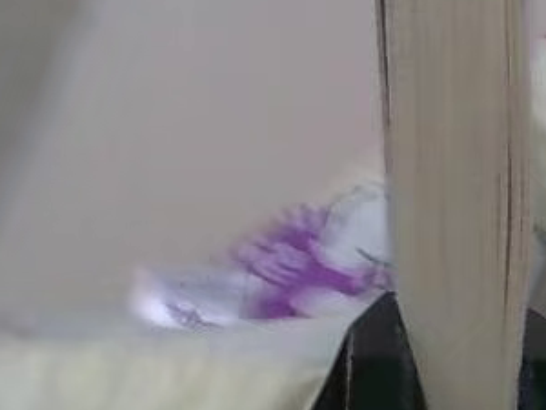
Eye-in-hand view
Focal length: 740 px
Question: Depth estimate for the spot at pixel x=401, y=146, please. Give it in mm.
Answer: 83 millimetres

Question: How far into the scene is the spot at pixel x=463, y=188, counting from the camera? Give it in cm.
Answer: 7.8 centimetres

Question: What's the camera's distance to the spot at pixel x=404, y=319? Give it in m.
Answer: 0.083 metres

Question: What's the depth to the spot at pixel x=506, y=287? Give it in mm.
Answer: 75 millimetres

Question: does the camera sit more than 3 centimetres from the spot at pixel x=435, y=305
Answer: yes

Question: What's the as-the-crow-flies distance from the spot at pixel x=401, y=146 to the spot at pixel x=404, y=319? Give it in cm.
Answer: 2.0 centimetres

